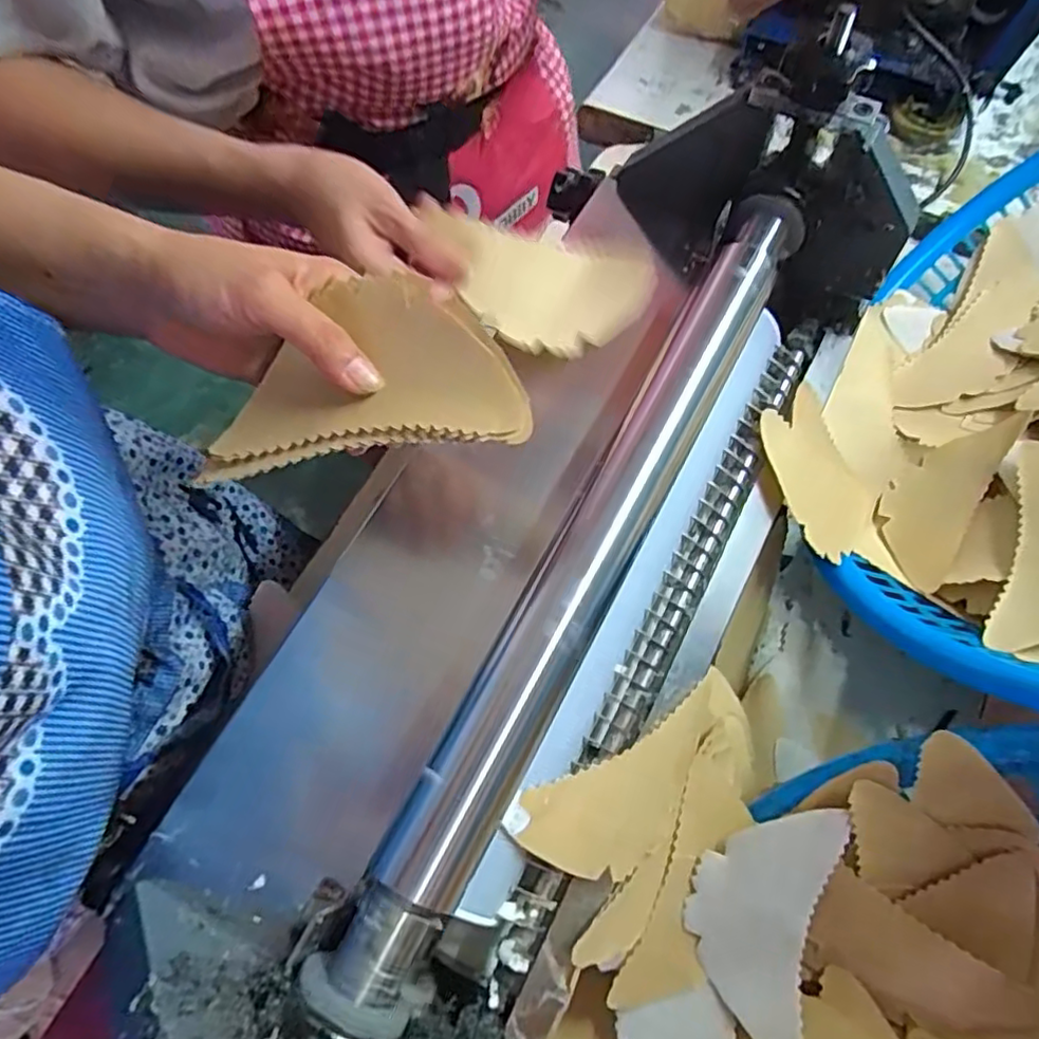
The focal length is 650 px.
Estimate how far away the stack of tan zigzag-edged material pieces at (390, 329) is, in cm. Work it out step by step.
Endpoints: (201, 466), (533, 424)
Physical size ~ 15.3 cm
Size in the image = sqrt((533 - 201)**2 + (466 - 424)**2) = 335 px
Distance = focal length * physical size / size in the image = 650 * 15.3 / 335 = 29.7 cm
